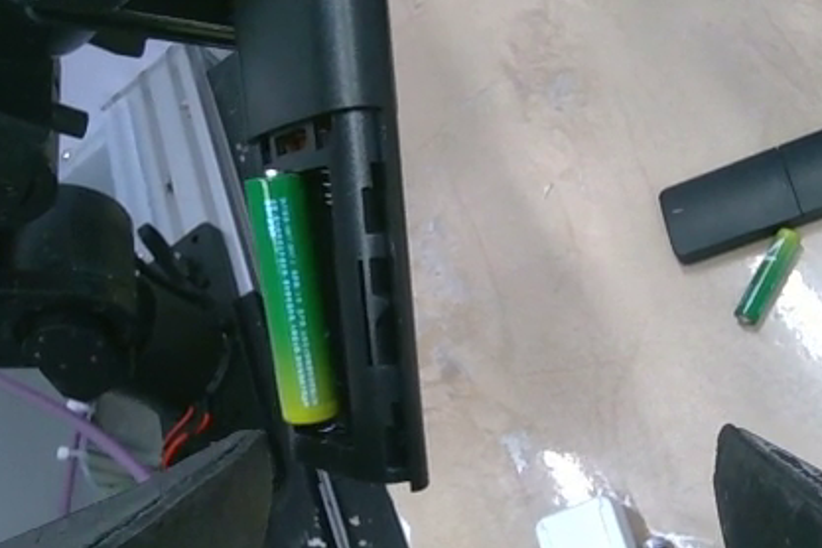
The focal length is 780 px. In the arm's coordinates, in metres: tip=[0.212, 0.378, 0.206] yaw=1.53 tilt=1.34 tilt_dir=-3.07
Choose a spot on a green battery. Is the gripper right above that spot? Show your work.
Green battery: pixel (276, 196)
Spot straight below the gripper: (489, 444)
Offset right in the picture: about -0.015 m
Offset up in the picture: about 0.030 m
Picture right, in the arm's axes = (cos(yaw), sin(yaw)) = (cos(1.53), sin(1.53)) = (0.041, 0.999)
Picture up, in the arm's axes = (-sin(yaw), cos(yaw)) = (-0.999, 0.041)
Move = offset right * picture right + offset up * picture up = -0.015 * (0.041, 0.999) + 0.030 * (-0.999, 0.041) = (-0.031, -0.014) m
Goal = tip + move = (0.212, 0.378) + (-0.031, -0.014) = (0.181, 0.364) m
Length of the move = sqrt((-0.031)^2 + (-0.014)^2) = 0.034 m
Lined up (within 0.02 m)? 0.034 >= 0.02, so no
